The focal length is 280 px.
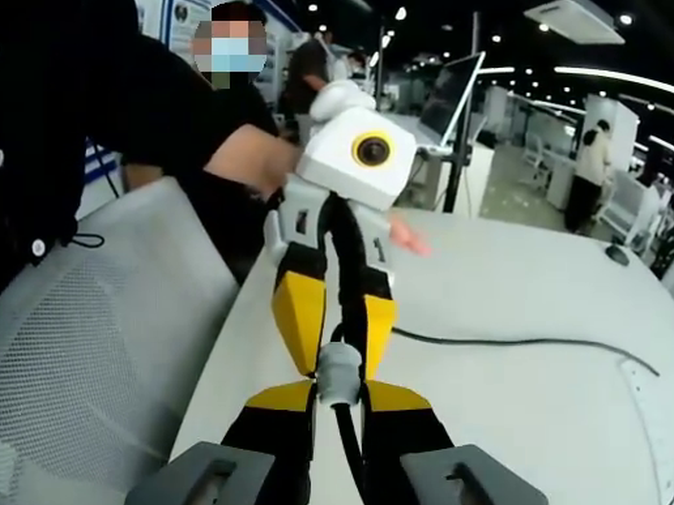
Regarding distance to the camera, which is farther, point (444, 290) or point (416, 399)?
point (444, 290)

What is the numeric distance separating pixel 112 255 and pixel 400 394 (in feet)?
0.919

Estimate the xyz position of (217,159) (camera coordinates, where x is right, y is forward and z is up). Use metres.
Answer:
(-0.140, 0.292, 0.109)

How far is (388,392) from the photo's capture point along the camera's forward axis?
96mm

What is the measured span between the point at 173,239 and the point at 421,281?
341 millimetres

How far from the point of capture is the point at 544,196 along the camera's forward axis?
3.373 metres

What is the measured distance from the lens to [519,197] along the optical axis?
321.2 cm

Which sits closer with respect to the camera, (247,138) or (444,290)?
(247,138)

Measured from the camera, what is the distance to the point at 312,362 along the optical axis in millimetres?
113

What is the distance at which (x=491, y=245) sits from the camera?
1.643 ft

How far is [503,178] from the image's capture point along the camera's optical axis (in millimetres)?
3701

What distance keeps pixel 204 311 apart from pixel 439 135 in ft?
1.885

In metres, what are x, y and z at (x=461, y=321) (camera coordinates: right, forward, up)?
(0.162, 0.327, -0.090)

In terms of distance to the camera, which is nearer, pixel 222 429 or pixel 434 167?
pixel 222 429

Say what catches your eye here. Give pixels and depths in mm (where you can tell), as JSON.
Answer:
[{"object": "mesh office chair", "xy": [82, 356]}, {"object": "black cable", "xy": [352, 448]}, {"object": "gland", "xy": [338, 375], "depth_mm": 107}]

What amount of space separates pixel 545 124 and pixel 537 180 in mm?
1358

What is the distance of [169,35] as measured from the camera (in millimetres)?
1100

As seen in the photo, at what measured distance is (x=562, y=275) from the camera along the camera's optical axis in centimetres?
42.5
